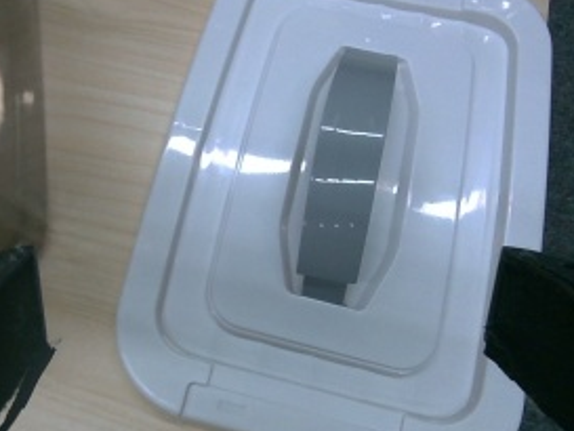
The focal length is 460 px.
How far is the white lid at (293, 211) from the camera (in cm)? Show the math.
Real size ≈ 17.3 cm
Endpoints: (151, 196), (540, 239)
Size in the image = √((540 − 151)² + (239 − 196)²) = 391 px
Distance = focal length × real size / size in the image = 460 × 17.3 / 391 = 20.4 cm
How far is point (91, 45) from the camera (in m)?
0.240
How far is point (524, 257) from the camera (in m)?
0.079
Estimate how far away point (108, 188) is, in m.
0.218
